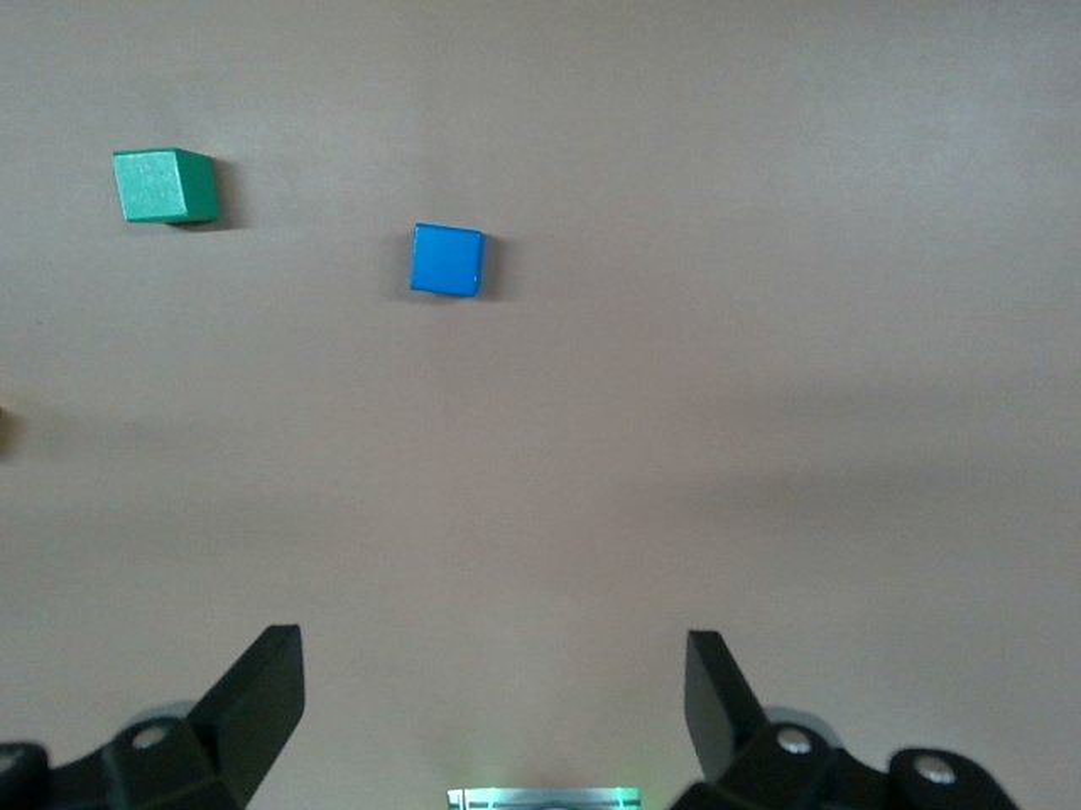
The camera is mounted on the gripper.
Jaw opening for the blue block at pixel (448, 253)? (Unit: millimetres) 54 millimetres
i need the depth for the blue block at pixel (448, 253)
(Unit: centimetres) 49.5 centimetres
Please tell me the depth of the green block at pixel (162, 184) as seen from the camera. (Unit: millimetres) 495 millimetres
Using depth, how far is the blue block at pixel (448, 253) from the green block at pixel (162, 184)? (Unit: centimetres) 22.5 centimetres
